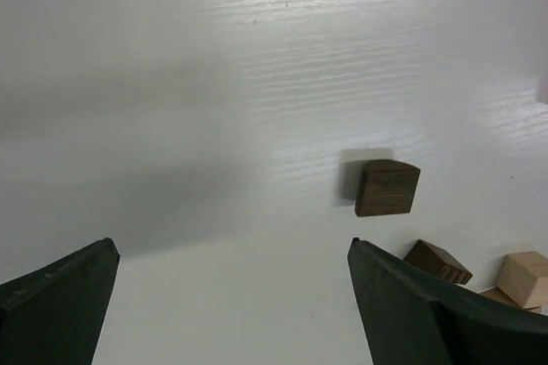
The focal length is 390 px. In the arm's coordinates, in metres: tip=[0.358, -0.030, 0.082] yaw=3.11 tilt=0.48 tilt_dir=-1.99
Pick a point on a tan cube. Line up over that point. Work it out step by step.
Tan cube: pixel (529, 277)
Where the gripper would land: (208, 176)
Gap right in the picture ≈ 0.230 m
Gap up in the picture ≈ -0.093 m
Picture right, in the arm's axes = (cos(yaw), sin(yaw)) = (cos(3.11), sin(3.11)) = (-1.000, 0.032)
Picture up, in the arm's axes = (-sin(yaw), cos(yaw)) = (-0.032, -1.000)
Move = gap right × picture right + gap up × picture up = 0.230 × (-1.000, 0.032) + (-0.093) × (-0.032, -1.000) = (-0.227, 0.100) m
Goal = tip + move = (0.358, -0.030) + (-0.227, 0.100) = (0.131, 0.070) m
Distance to move = √((-0.227)² + 0.100²) = 0.248 m
Lined up already (within 0.02 m)? 0.248 ≥ 0.02, so no
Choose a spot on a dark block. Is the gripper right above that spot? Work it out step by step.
Dark block: pixel (387, 187)
Where the gripper would land: (208, 176)
Gap right in the picture ≈ 0.101 m
Gap up in the picture ≈ -0.010 m
Picture right, in the arm's axes = (cos(yaw), sin(yaw)) = (cos(3.11), sin(3.11)) = (-1.000, 0.032)
Picture up, in the arm's axes = (-sin(yaw), cos(yaw)) = (-0.032, -1.000)
Move = gap right × picture right + gap up × picture up = 0.101 × (-1.000, 0.032) + (-0.010) × (-0.032, -1.000) = (-0.101, 0.013) m
Goal = tip + move = (0.358, -0.030) + (-0.101, 0.013) = (0.257, -0.017) m
Distance to move = √((-0.101)² + 0.013²) = 0.102 m
Lined up (within 0.02 m)? 0.102 ≥ 0.02, so no
